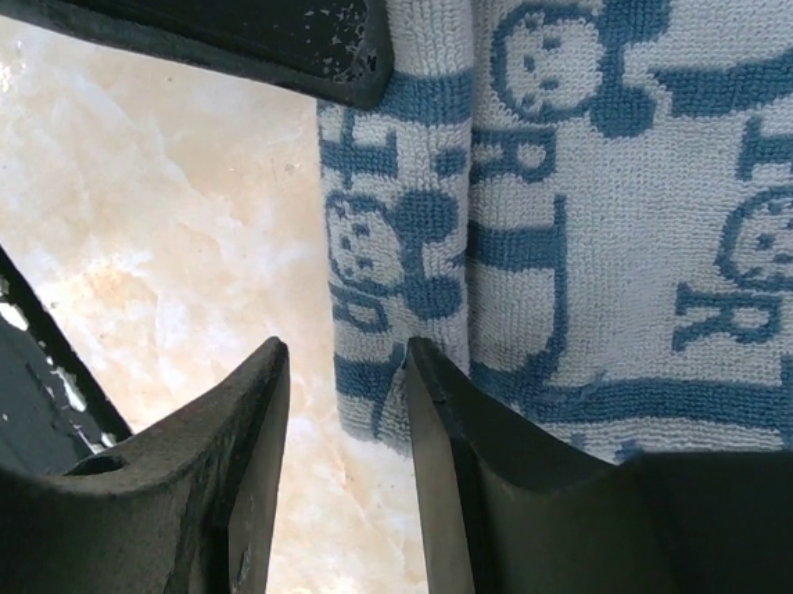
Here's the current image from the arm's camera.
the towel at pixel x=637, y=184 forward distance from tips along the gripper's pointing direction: 0.7 inches
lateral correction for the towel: right
